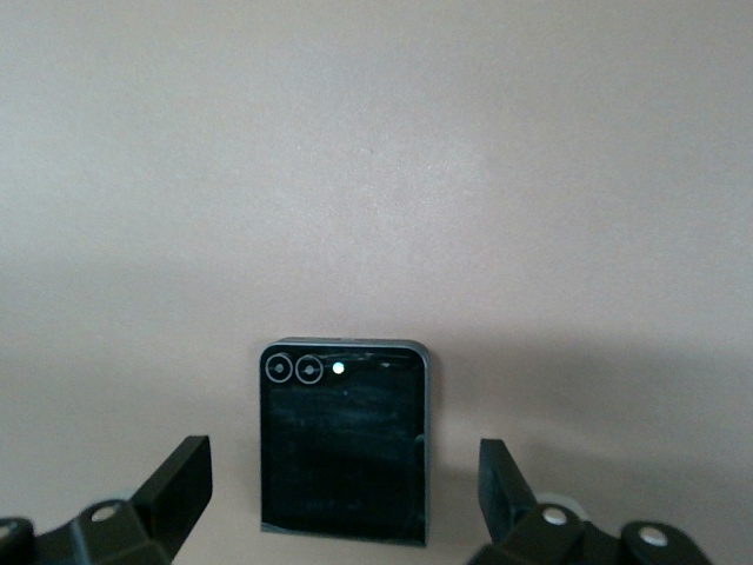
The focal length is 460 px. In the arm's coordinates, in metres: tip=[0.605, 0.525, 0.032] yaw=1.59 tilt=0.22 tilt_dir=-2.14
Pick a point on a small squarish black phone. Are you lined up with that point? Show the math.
Small squarish black phone: pixel (344, 441)
Spot straight below the gripper: (362, 431)
Error right in the picture ≈ -0.008 m
Error up in the picture ≈ -0.005 m
Picture right, in the arm's axes = (cos(yaw), sin(yaw)) = (cos(1.59), sin(1.59)) = (-0.019, 1.000)
Picture up, in the arm's axes = (-sin(yaw), cos(yaw)) = (-1.000, -0.019)
Move = error right · picture right + error up · picture up = -0.008 · (-0.019, 1.000) + (-0.005) · (-1.000, -0.019) = (0.005, -0.008) m
New position = tip + move = (0.605, 0.525) + (0.005, -0.008) = (0.610, 0.517) m
Distance to move = √(0.005² + (-0.008)²) = 0.009 m
Lined up (within 0.02 m)? 0.009 < 0.02, so yes
